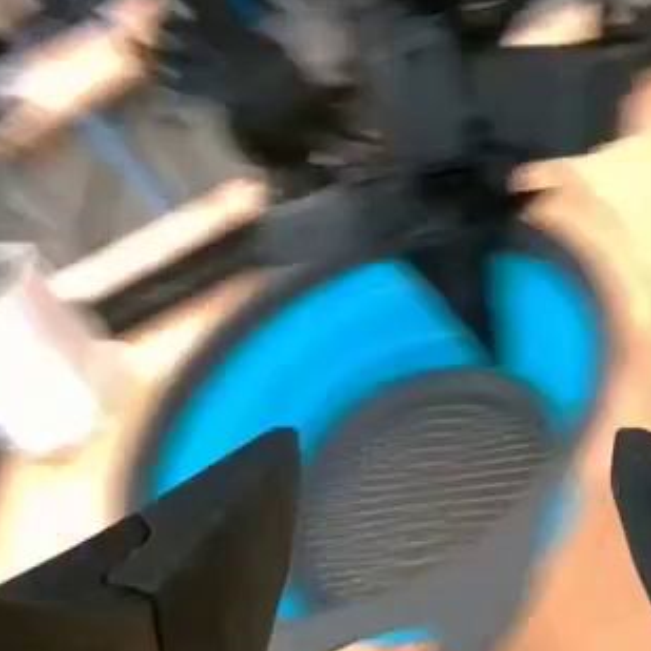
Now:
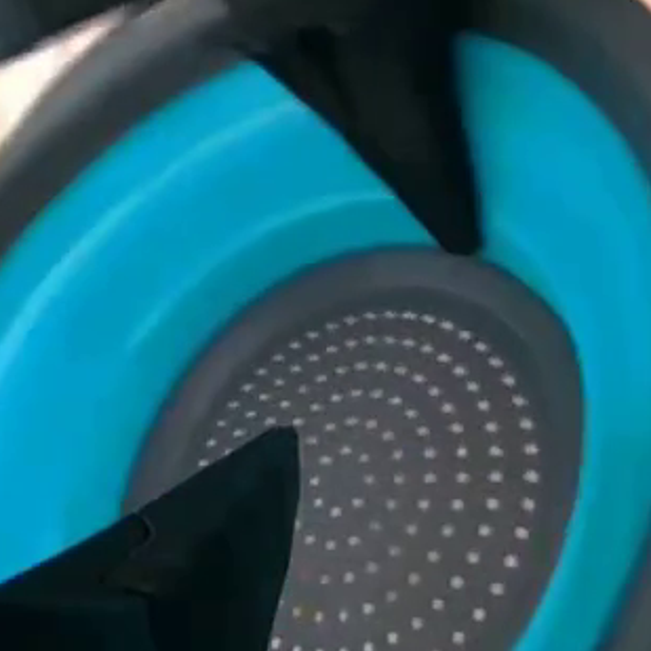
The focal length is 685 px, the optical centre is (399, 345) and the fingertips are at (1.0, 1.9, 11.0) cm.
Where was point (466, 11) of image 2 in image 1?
[496, 242]
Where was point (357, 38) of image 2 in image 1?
[449, 250]
